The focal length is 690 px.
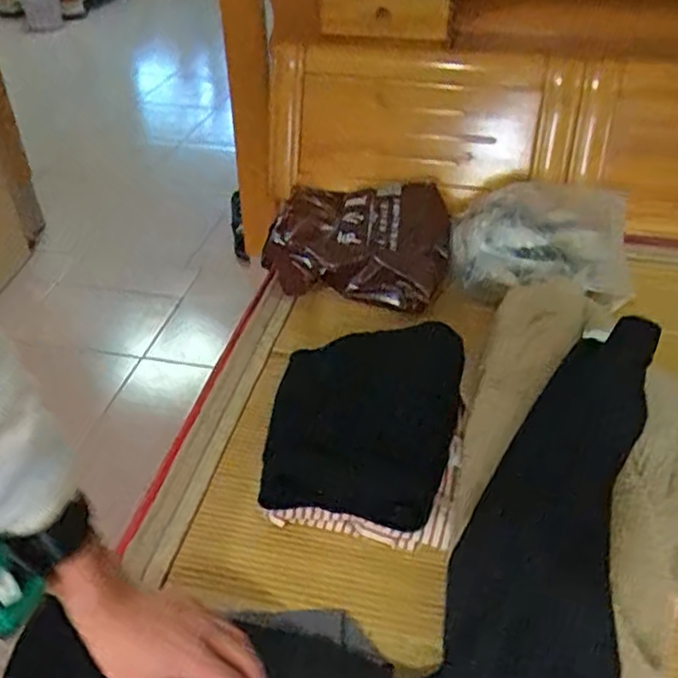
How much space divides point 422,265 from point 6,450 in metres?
0.755

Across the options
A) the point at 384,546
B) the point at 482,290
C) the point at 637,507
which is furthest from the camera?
the point at 482,290

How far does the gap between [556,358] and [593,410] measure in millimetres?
89

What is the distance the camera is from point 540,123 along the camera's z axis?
4.234ft

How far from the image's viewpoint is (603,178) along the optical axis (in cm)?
123.9

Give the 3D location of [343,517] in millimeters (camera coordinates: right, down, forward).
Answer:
(5, 203, 780)

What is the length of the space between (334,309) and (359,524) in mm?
432

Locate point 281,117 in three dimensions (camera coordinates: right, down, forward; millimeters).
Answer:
(-117, -449, 1388)

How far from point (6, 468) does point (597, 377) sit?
2.066 feet

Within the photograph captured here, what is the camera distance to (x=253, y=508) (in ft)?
2.676

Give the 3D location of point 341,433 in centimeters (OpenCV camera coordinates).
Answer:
(0.3, 12.4, 90.0)

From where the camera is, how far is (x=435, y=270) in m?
1.083

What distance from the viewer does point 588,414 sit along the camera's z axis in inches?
30.37

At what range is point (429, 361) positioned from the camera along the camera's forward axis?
0.967 metres

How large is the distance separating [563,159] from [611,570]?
1.154 meters

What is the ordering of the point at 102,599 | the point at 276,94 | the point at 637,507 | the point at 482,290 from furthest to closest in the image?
the point at 276,94
the point at 482,290
the point at 637,507
the point at 102,599

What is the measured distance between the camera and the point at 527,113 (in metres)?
1.249

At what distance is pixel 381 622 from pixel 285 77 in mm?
1047

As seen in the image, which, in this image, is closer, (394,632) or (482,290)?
(394,632)

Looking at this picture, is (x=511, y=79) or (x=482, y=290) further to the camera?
(x=511, y=79)

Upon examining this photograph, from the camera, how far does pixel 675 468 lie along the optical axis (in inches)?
28.26

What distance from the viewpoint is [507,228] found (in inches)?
42.61
